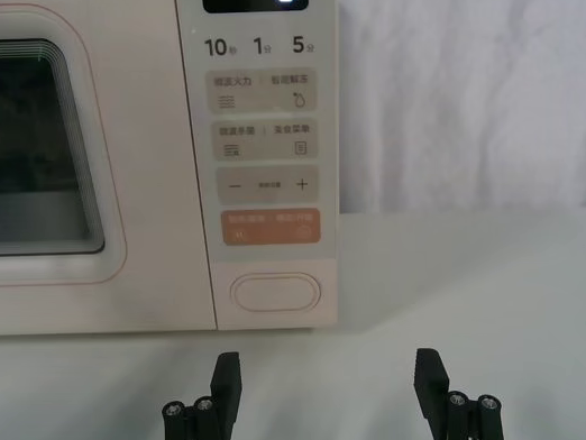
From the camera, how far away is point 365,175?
0.567m

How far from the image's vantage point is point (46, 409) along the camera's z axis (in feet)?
0.838

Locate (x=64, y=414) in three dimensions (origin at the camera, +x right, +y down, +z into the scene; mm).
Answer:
(-129, 110, 252)

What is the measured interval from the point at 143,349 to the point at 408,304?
7.63 inches

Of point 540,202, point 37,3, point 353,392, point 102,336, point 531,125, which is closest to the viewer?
point 37,3

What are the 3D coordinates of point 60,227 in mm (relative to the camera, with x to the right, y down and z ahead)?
(-142, 4, 273)

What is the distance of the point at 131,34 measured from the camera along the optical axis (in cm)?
22.4

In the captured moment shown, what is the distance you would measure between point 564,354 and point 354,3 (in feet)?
1.325

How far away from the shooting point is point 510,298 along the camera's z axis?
13.40 inches

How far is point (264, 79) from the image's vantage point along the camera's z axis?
0.230 metres

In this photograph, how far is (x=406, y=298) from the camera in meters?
0.345

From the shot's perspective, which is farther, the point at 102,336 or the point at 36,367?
the point at 102,336

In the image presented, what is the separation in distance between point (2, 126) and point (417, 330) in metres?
0.287

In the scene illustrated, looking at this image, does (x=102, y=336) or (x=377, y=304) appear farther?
(x=377, y=304)

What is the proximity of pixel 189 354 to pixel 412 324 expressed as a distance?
0.511 ft

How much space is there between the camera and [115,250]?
27.3cm

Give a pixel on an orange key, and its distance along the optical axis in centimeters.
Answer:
[275,227], 26.2 centimeters

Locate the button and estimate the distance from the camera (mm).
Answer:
(275, 292), 280 mm

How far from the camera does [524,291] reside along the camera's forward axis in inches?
13.69
